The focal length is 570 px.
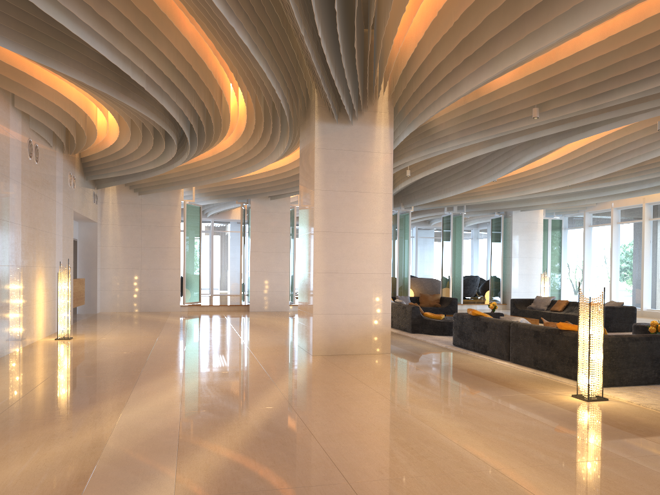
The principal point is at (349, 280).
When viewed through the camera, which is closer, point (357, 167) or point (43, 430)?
point (43, 430)

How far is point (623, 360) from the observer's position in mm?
6389

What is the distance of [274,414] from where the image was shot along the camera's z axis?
507 centimetres

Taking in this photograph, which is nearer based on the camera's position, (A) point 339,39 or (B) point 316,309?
(A) point 339,39

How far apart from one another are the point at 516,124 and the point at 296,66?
3524mm

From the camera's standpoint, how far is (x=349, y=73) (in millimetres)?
7244

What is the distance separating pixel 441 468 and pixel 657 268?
16.3m

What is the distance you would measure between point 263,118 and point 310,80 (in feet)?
3.31

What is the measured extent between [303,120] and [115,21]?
4.12 metres

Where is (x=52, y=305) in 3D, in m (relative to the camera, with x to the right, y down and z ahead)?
(-5.77, 0.48, 11.10)

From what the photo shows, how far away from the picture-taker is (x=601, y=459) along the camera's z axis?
393 cm

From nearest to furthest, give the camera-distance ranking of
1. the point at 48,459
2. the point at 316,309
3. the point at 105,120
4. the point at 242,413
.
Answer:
the point at 48,459 < the point at 242,413 < the point at 316,309 < the point at 105,120

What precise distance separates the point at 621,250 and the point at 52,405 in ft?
59.1

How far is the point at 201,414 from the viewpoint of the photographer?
501 cm

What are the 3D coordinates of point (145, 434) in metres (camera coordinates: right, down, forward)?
(-1.56, 1.18, 4.38)

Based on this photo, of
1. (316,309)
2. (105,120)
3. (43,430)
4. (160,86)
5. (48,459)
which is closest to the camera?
(48,459)

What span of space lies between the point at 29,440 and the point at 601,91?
728 cm

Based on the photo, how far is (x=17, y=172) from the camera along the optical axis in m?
8.81

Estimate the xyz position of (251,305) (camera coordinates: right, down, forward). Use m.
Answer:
(-3.09, 0.77, 17.86)

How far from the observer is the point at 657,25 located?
235 inches

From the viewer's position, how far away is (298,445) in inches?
164

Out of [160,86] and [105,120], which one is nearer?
[160,86]

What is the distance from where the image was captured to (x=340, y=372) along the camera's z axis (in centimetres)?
723
